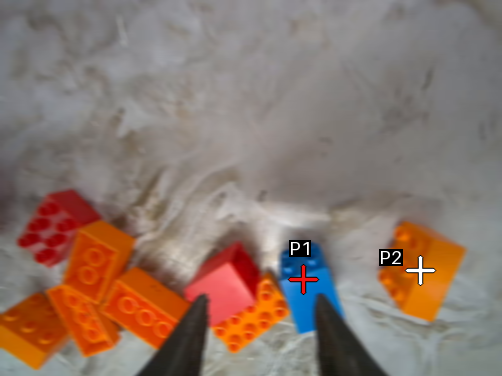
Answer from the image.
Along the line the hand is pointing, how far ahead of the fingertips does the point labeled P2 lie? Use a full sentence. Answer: Counting only the direction the gripper points, the point labeled P2 is ahead of the jaw tips by 0.027 metres.
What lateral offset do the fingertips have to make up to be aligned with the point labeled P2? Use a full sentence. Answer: Compared with the fingertips, the point labeled P2 sits off to the side by 0.095 metres right.
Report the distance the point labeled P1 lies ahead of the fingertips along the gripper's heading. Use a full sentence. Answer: Measured along the approach axis, the fingertips are short of the point labeled P1 by 0.032 metres.
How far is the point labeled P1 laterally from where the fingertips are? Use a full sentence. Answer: Laterally, the point labeled P1 lies away from the gripper tips by 0.028 metres right.
